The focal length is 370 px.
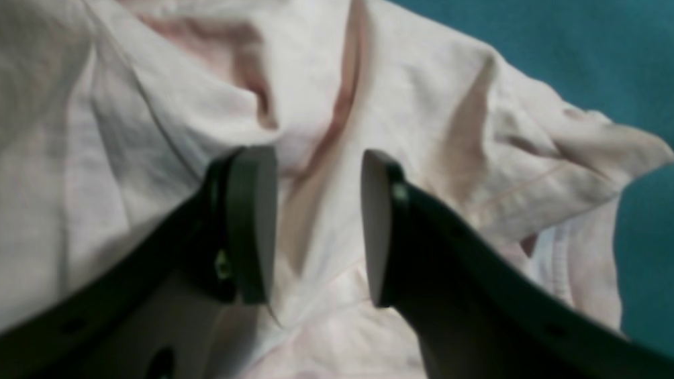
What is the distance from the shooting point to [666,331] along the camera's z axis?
183 mm

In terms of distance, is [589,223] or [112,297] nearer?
[112,297]

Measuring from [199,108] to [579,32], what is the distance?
179 mm

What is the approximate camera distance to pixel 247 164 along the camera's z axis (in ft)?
0.280

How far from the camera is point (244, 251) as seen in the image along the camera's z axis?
8.6cm

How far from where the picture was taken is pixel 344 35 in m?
0.156

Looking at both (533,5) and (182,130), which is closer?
(182,130)

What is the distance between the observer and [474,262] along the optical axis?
0.070m

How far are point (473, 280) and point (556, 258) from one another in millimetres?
123

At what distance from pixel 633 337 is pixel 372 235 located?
164 mm

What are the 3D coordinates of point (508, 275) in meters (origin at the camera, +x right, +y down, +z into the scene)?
(0.030, 0.015, 0.067)

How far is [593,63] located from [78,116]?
0.227 m

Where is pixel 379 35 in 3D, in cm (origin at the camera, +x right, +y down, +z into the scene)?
(1.7, -6.2, 14.9)

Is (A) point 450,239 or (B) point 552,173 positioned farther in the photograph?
(B) point 552,173

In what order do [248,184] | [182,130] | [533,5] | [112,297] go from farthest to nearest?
[533,5], [182,130], [248,184], [112,297]

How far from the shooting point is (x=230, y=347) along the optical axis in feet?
0.480

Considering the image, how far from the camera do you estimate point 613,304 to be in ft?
0.566

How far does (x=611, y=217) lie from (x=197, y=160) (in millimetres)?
181

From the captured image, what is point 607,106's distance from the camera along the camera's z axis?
0.600 ft

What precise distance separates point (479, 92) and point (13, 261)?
193 mm

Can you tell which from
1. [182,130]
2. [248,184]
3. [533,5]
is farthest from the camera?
[533,5]

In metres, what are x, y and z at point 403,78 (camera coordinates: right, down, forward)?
(0.026, -0.044, 0.148)

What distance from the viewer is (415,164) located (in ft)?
0.508
